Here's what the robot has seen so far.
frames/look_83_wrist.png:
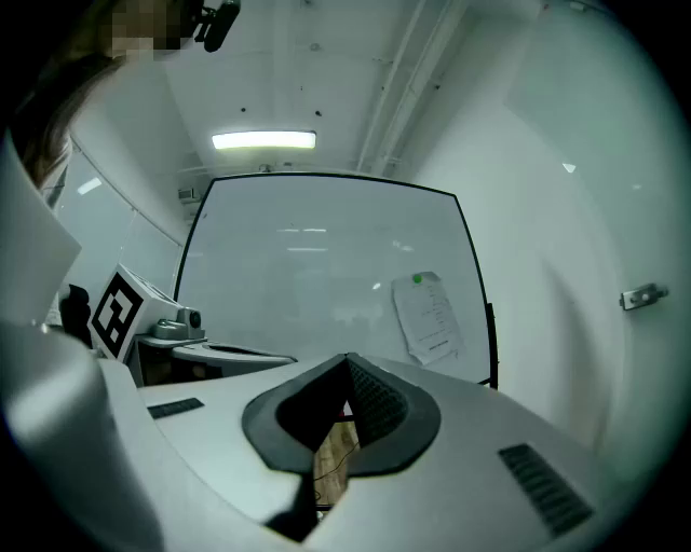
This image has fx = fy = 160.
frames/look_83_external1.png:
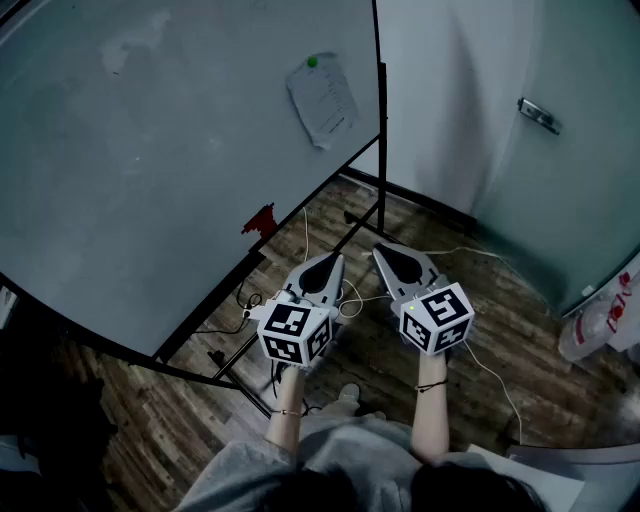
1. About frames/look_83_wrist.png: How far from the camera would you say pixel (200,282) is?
Measured from the camera, pixel (200,282) is 43.5 centimetres away.
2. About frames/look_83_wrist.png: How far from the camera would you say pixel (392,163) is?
The distance from the camera to pixel (392,163) comes out to 223.0 centimetres.
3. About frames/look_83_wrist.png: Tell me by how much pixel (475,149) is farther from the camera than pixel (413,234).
Seen from the camera, pixel (475,149) lies further off than pixel (413,234) by about 31.2 centimetres.
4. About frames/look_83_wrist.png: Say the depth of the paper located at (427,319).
The distance from the camera to the paper located at (427,319) comes out to 50.5 centimetres.
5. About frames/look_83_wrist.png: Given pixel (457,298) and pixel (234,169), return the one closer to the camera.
When pixel (457,298) and pixel (234,169) are compared by distance to the camera, the closer is pixel (457,298).
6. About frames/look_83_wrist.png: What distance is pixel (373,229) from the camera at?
The distance between the lens and pixel (373,229) is 58.1 centimetres.
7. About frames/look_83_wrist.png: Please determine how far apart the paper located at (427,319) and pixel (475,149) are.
Going straight from the paper located at (427,319) to pixel (475,149) covers 145.9 centimetres.
